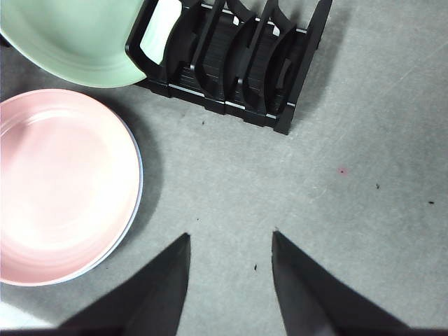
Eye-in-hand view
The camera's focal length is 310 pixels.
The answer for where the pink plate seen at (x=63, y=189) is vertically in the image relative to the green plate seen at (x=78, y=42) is down.
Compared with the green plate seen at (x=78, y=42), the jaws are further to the right in the image.
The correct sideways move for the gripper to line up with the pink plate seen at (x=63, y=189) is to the left.
